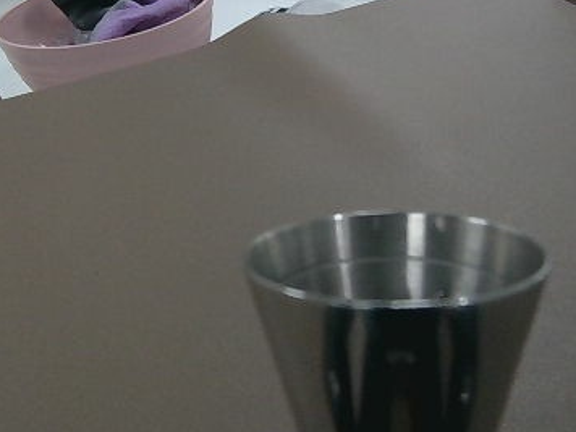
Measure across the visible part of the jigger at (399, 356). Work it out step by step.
Physical size ~ 5.1 cm
Endpoints: (274, 356), (520, 356)
Size in the image = 520 - 274 = 246 px
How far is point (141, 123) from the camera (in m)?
0.46
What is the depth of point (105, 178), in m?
0.40
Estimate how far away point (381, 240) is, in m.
0.18
